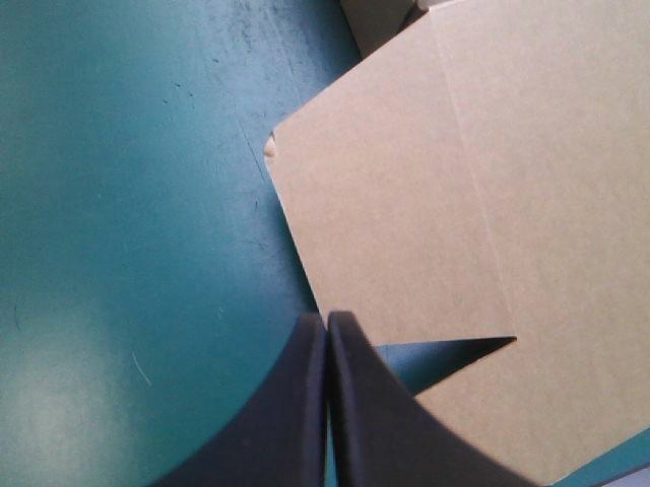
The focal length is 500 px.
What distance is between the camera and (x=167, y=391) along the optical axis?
29.6 centimetres

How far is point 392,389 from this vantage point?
8.3 centimetres

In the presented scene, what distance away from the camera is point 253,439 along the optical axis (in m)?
0.069

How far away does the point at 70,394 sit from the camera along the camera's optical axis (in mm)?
290

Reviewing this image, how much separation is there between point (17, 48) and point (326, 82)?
0.195 meters

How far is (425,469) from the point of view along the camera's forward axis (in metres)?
0.060

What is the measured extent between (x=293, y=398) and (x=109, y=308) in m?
0.251

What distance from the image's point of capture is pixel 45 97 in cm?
31.5

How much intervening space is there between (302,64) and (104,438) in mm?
259

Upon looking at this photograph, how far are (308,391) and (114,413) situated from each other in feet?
0.828

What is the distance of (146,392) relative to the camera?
0.966 ft

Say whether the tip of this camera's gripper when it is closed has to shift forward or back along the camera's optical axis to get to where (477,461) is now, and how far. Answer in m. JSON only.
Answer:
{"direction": "back", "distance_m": 0.058}

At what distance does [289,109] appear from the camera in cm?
33.3

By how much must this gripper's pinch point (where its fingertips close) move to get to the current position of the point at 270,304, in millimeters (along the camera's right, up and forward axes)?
(-33, -22, 190)

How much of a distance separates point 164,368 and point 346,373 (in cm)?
23.9

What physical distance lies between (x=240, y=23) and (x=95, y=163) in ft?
0.430

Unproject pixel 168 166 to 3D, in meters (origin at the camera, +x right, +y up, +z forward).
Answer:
(-0.096, 0.033, 0.317)

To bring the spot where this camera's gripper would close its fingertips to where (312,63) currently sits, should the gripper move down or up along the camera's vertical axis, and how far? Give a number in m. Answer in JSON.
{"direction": "up", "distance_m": 0.136}

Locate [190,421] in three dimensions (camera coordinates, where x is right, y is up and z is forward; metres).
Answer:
(-0.076, -0.118, 0.294)

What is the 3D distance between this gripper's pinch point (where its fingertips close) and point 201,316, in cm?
20.1

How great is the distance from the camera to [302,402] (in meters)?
0.079

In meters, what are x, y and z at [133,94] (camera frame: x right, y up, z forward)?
(-0.119, 0.079, 0.322)
